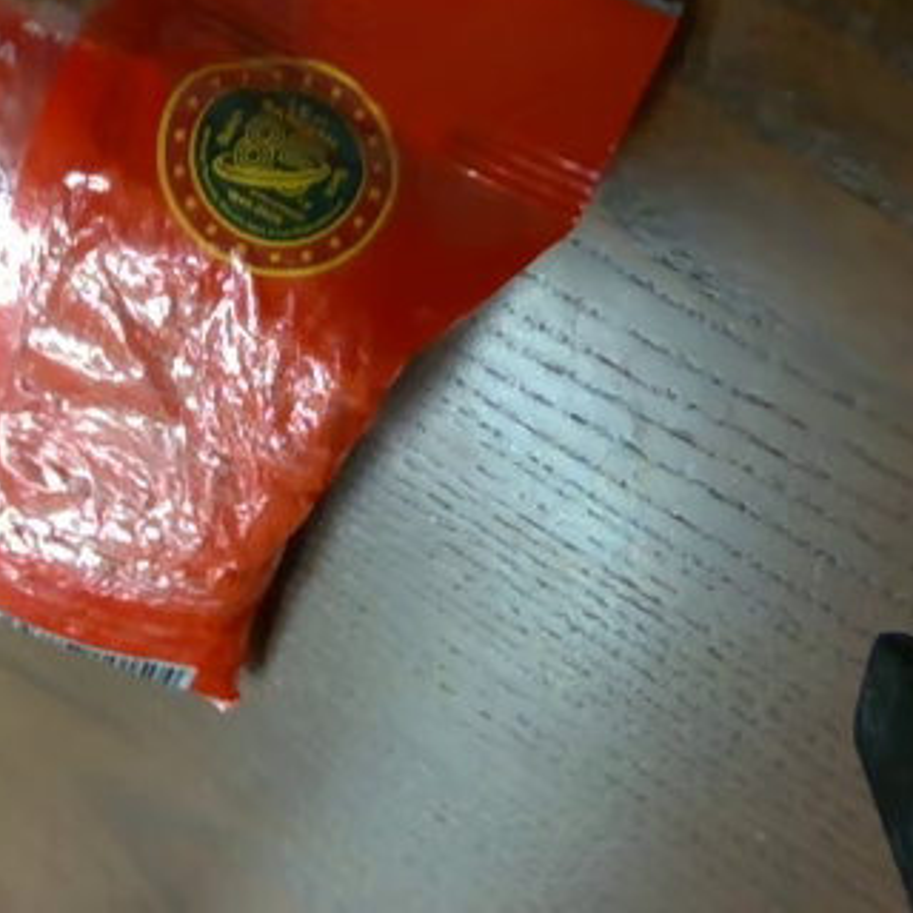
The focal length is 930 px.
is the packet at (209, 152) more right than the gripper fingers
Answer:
no
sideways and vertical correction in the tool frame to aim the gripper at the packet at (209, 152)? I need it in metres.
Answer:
left 0.019 and up 0.051
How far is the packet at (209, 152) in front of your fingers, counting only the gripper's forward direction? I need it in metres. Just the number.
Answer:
0.042
